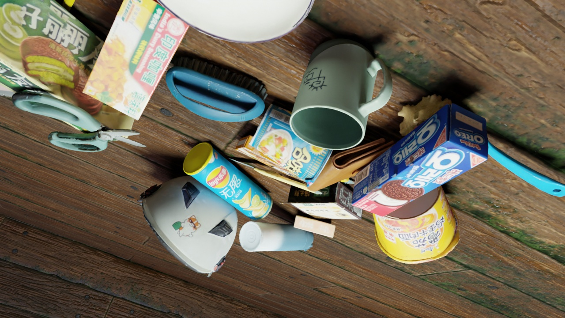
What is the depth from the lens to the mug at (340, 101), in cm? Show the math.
Opposite edges: (358, 43), (318, 146)
True size parallel to the image plane: about 12.4 cm
Size in pixels = sqrt((358 - 318)^2 + (146 - 43)^2) = 110 px
Focal length: about 410 px
Depth = focal length * true size / size in pixels = 410 * 12.4 / 110 = 46.2 cm
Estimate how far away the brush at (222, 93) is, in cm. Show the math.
Opposite edges: (166, 75), (264, 110)
True size parallel to the image plane: about 14.5 cm
Size in pixels = sqrt((264 - 166)^2 + (110 - 75)^2) = 104 px
Depth = focal length * true size / size in pixels = 410 * 14.5 / 104 = 57.2 cm
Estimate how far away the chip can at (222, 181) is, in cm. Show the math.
Opposite edges: (189, 151), (265, 216)
True size parallel to the image plane: about 20.7 cm
Size in pixels = sqrt((265 - 189)^2 + (216 - 151)^2) = 100 px
Depth = focal length * true size / size in pixels = 410 * 20.7 / 100 = 84.9 cm
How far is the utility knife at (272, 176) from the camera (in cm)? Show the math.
Opposite edges: (230, 158), (324, 193)
True size parallel to the image plane: about 19.0 cm
Size in pixels = sqrt((324 - 230)^2 + (193 - 158)^2) = 100 px
Depth = focal length * true size / size in pixels = 410 * 19.0 / 100 = 77.9 cm
